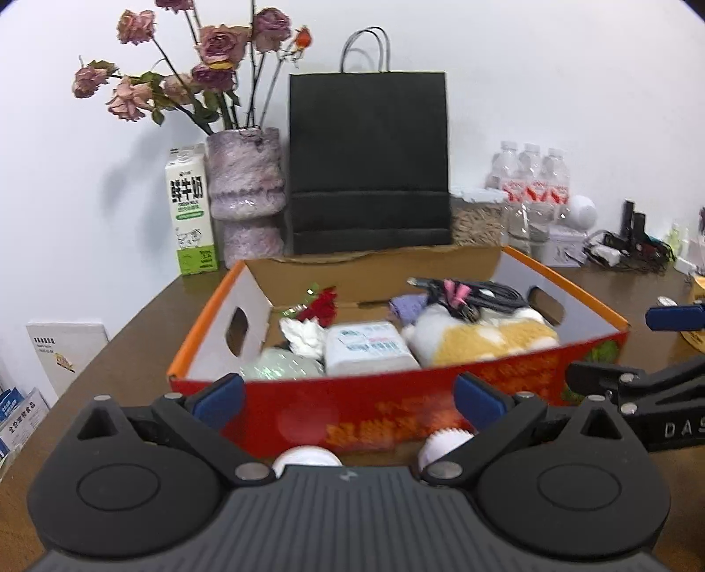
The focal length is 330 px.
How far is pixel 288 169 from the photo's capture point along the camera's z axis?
1.763 ft

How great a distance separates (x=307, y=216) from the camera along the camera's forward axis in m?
0.514

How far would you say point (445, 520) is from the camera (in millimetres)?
45

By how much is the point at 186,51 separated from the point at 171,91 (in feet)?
0.533

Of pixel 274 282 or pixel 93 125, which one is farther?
pixel 93 125

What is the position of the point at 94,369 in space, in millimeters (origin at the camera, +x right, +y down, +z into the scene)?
(-290, 85, 282)

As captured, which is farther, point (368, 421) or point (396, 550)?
point (368, 421)

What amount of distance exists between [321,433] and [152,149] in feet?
2.193

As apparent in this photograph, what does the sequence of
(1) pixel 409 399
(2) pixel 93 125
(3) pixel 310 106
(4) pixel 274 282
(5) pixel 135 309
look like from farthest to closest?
(5) pixel 135 309
(2) pixel 93 125
(3) pixel 310 106
(4) pixel 274 282
(1) pixel 409 399

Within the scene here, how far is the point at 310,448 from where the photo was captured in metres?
0.186

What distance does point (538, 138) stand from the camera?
0.565 meters

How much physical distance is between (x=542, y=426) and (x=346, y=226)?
47.2 cm

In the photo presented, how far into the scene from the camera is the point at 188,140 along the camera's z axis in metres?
0.555

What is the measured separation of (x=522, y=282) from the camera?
347mm

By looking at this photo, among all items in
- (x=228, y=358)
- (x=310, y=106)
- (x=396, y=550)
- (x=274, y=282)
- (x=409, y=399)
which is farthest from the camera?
(x=310, y=106)

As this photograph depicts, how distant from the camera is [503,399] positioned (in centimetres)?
9.9

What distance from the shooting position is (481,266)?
402mm

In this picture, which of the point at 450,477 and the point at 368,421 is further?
the point at 368,421

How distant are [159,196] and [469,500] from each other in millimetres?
736

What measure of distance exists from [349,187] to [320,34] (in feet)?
1.080

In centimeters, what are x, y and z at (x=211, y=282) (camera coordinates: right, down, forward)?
(-23.3, -2.0, 51.8)

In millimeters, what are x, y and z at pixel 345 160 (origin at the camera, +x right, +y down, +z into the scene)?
(-8, -210, 486)

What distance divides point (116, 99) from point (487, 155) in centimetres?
66.4
